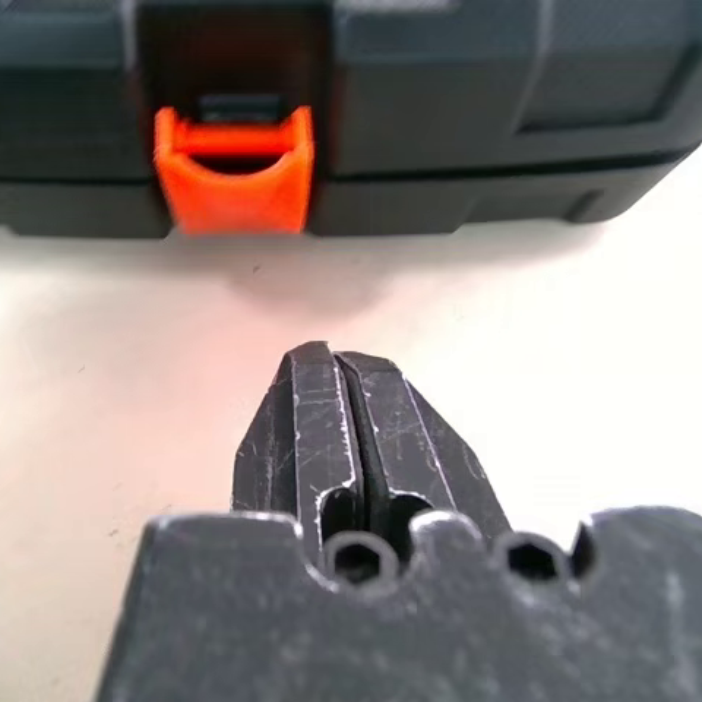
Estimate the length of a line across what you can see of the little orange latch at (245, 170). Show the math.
True size ≈ 2.9 cm
Edge pixels: (157, 172), (312, 170)
Size in the image = √((312 - 157)² + (172 - 170)²) = 155 px
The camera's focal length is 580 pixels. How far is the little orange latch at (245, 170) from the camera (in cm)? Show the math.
Distance from the camera = focal length · true size / size in the image = 580 · 2.9 / 155 = 10.9 cm
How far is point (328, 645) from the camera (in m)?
0.042
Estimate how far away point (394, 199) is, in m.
0.132
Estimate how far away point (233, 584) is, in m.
0.047
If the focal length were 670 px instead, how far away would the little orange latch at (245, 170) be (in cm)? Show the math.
Distance from the camera = focal length · true size / size in the image = 670 · 2.9 / 155 = 12.5 cm
